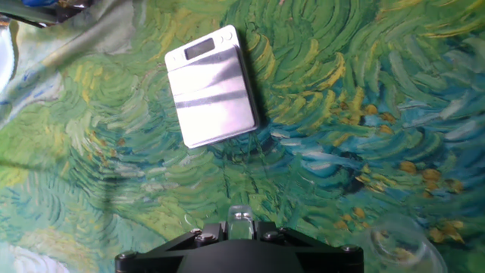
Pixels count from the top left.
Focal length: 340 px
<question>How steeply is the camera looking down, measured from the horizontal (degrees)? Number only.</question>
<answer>64</answer>
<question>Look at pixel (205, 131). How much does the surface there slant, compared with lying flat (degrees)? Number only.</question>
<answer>3</answer>
